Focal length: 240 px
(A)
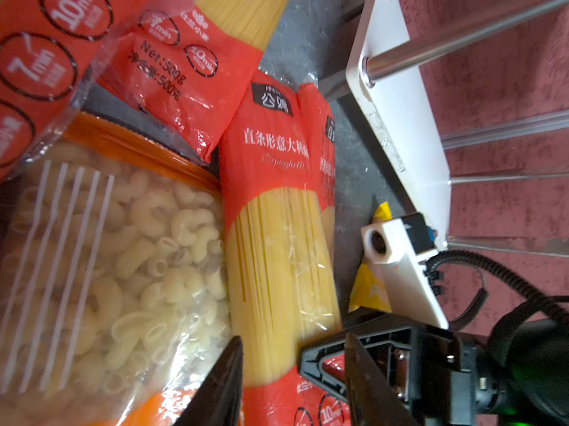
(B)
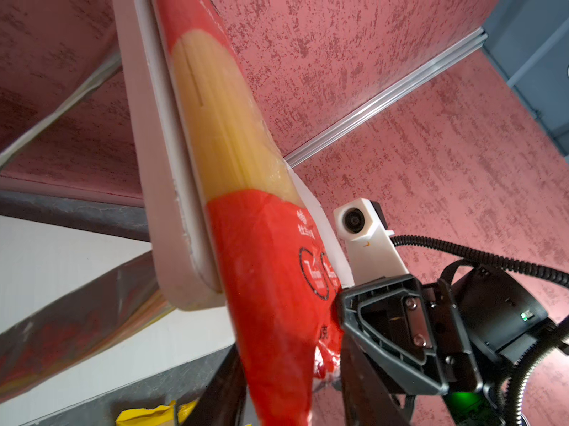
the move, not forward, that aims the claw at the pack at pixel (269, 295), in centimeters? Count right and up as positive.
-0.7, 3.3
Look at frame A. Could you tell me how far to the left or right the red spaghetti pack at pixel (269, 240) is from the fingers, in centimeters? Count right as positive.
-1.5
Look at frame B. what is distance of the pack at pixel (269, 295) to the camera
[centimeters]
7.3
